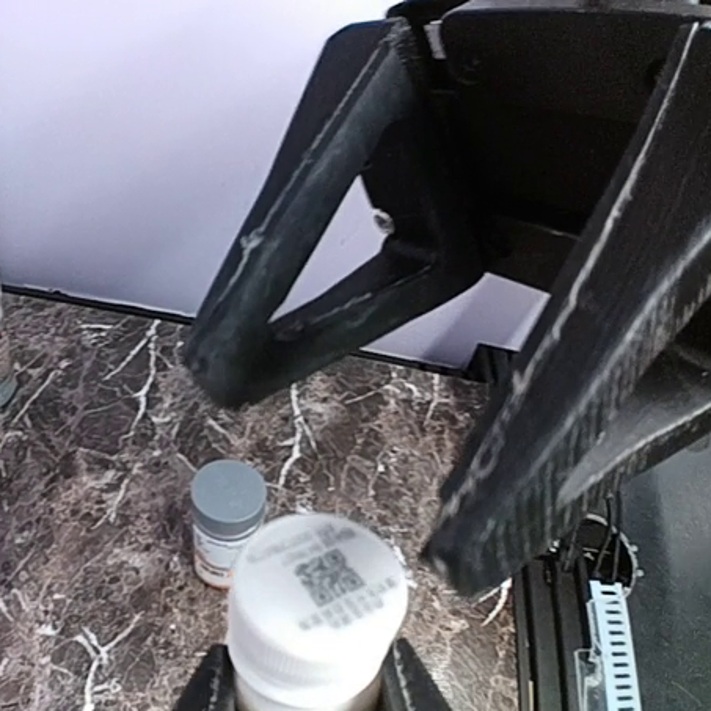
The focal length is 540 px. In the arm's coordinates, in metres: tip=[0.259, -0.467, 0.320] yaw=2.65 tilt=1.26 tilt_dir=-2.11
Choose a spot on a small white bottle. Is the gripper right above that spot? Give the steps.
Small white bottle: pixel (319, 592)
Going straight down, the gripper lands at: (310, 664)
Error right in the picture ≈ -0.004 m
Error up in the picture ≈ 0.000 m
Picture right, in the arm's axes = (cos(yaw), sin(yaw)) = (cos(2.65), sin(2.65)) = (-0.882, 0.472)
Picture up, in the arm's axes = (-sin(yaw), cos(yaw)) = (-0.472, -0.882)
Move = error right × picture right + error up × picture up = -0.004 × (-0.882, 0.472) + 0.000 × (-0.472, -0.882) = (0.004, -0.002) m
New position = tip + move = (0.259, -0.467) + (0.004, -0.002) = (0.263, -0.469) m
Distance to move = √(0.004² + (-0.002)²) = 0.004 m
Lined up (within 0.02 m)? 0.004 < 0.02, so yes
